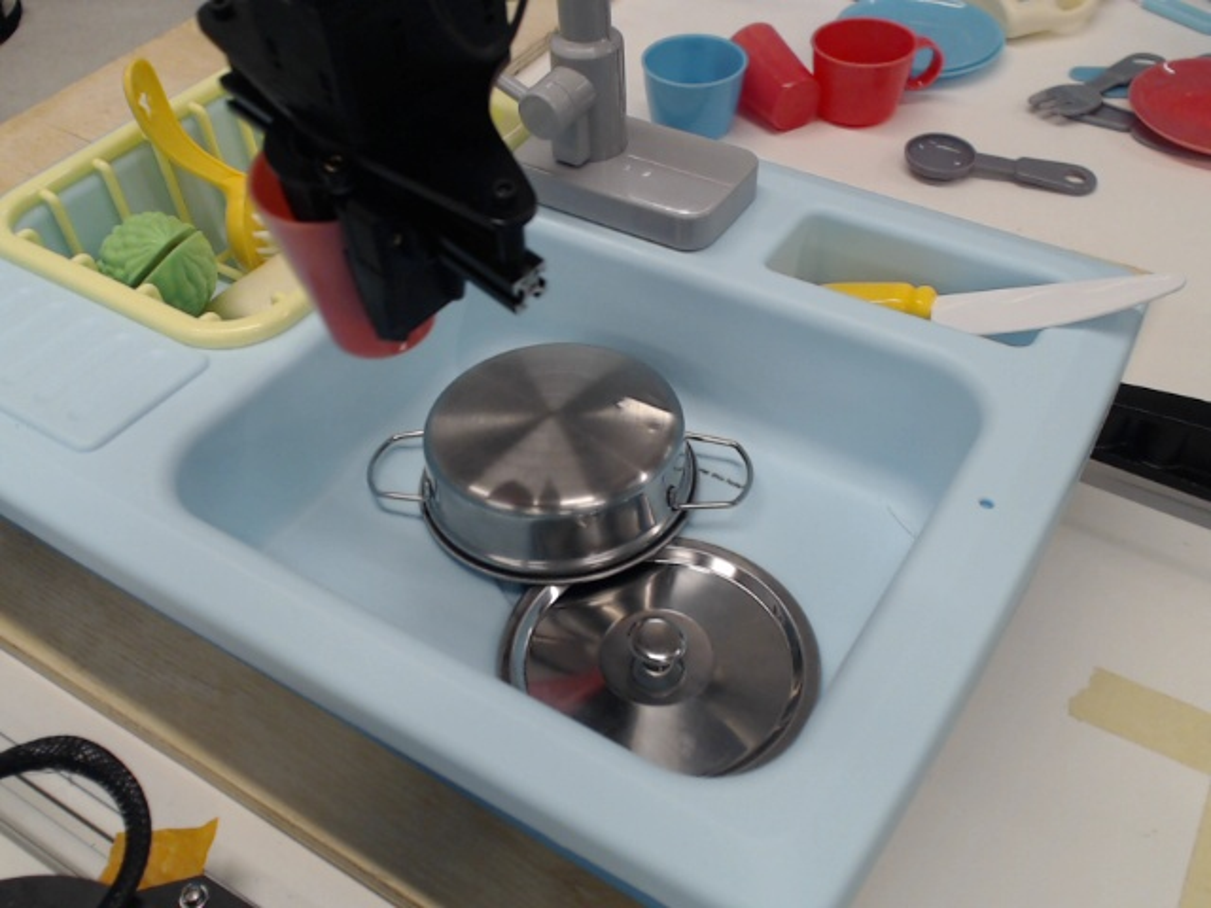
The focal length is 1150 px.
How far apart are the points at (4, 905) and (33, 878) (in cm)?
0.8
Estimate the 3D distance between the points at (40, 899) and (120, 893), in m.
0.018
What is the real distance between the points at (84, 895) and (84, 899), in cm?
0.1
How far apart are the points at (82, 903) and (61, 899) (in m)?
0.005
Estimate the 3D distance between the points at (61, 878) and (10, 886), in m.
0.011
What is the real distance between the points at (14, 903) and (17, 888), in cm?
0.4
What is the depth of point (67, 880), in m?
0.266
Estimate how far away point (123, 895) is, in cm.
26.4
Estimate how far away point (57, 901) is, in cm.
26.3
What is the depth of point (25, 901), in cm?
26.3
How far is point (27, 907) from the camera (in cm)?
26.2
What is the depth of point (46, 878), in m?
0.266
